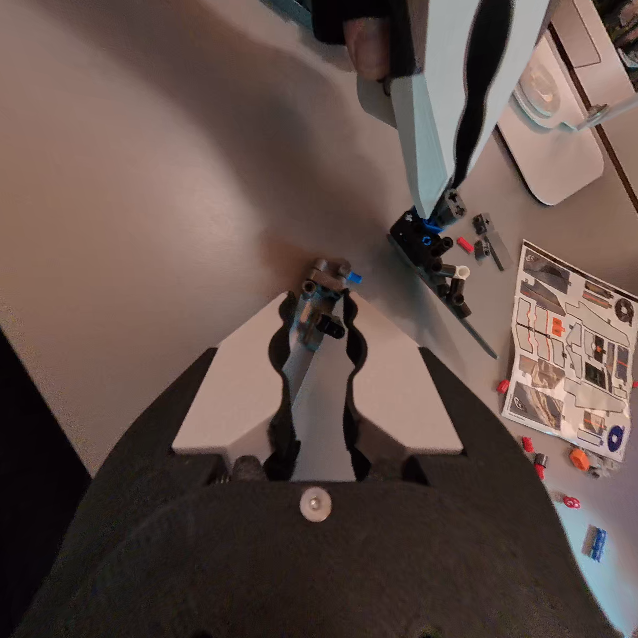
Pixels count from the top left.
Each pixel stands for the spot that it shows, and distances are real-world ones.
Prompt: distance from point (535,513) to point (374,70)?
Response: 15.1 cm

Prompt: From the camera's point of view, which is nearer: point (535,513) or point (584,235)?
Response: point (535,513)

Prompt: What is the distance between the camera and point (30,261)?
Response: 11.7 cm

Prompt: Am I right that point (176,384) is closer to the camera than point (561,45), or not?
Response: yes

Prompt: Would you say point (558,436) or point (374,70) is farther from the camera?
Response: point (558,436)

Prompt: Estimate the distance that separates point (584,235) and point (30,261).
Response: 44.9 cm

Prompt: If you stretched a string from point (561,45) straight to point (176,384), how long would it be?
Response: 57.3 cm

